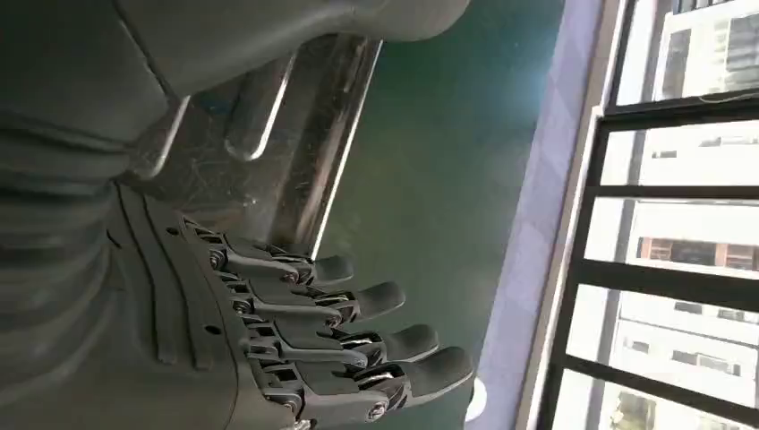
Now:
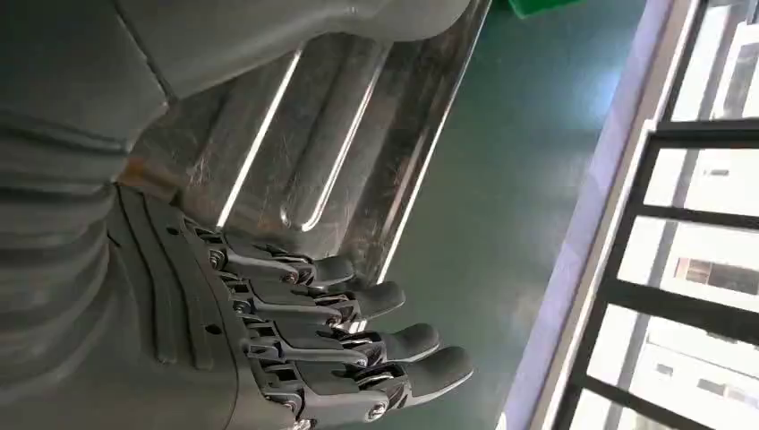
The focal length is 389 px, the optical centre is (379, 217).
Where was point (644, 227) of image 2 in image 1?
[604, 207]
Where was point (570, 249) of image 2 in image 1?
[535, 236]
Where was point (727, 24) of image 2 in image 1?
[656, 15]
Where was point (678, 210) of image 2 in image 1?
[634, 187]
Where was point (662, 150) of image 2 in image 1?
[612, 133]
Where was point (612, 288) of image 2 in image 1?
[581, 269]
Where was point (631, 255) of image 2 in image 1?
[594, 235]
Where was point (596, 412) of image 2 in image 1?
[580, 392]
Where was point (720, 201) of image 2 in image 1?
[669, 176]
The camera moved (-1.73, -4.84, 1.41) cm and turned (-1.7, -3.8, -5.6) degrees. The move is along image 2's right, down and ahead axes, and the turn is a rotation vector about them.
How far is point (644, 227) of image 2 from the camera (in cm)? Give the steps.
Match in image 1: (604, 207)
Lens distortion: small
With the camera's turn undone = (604, 207) rotated by (1.7, 3.8, 5.6) degrees = (640, 219)
Parallax in y = 219 - 227 = -8 px, too small to triangulate
Estimated depth ~ 244.9 cm
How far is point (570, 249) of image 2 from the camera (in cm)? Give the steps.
Match in image 1: (535, 236)
Lens distortion: small
With the camera's turn undone = (535, 236) rotated by (1.7, 3.8, 5.6) degrees = (563, 242)
Parallax in x = 563 - 570 = -7 px, too small to triangulate
Estimated depth ~ 214.8 cm
